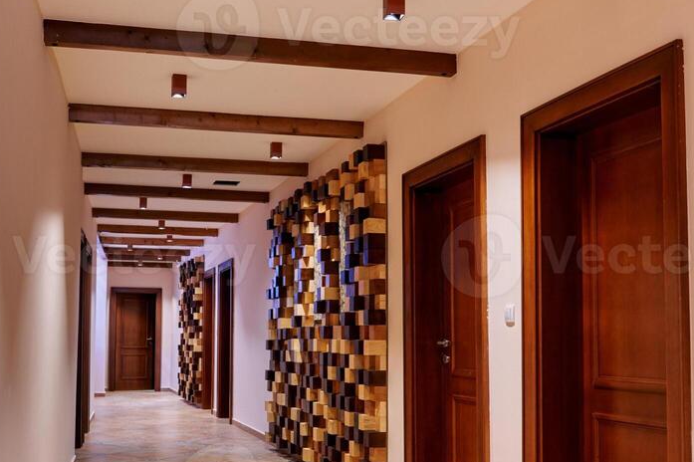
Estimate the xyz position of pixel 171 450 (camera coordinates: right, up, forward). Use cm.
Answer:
(-162, -203, 772)

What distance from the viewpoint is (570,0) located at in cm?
360

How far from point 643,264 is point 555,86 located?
32.9 inches

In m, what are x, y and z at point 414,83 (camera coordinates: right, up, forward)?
(0.39, 0.86, 5.11)

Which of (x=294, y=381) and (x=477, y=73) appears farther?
(x=294, y=381)

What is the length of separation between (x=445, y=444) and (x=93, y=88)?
297 cm

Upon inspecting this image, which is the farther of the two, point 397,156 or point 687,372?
point 397,156

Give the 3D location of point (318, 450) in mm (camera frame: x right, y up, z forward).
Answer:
(-217, -1630, 6257)

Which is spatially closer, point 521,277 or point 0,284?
point 0,284

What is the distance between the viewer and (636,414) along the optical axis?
3340mm

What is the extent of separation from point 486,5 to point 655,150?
1.09 metres

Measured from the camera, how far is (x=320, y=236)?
6.31 meters

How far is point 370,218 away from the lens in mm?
5506

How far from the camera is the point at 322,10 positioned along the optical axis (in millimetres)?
3974

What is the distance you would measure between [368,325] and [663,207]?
259cm

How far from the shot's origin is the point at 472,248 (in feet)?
15.2

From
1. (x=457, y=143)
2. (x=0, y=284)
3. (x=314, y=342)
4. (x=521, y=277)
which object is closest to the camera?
(x=0, y=284)

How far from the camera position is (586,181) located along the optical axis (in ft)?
12.3

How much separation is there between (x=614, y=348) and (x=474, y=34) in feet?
5.62

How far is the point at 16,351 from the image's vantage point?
3278 mm

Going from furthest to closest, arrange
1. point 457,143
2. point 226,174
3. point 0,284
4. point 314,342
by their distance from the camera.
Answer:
point 226,174
point 314,342
point 457,143
point 0,284

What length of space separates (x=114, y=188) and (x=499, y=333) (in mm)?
4842

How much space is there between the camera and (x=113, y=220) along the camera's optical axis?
410 inches
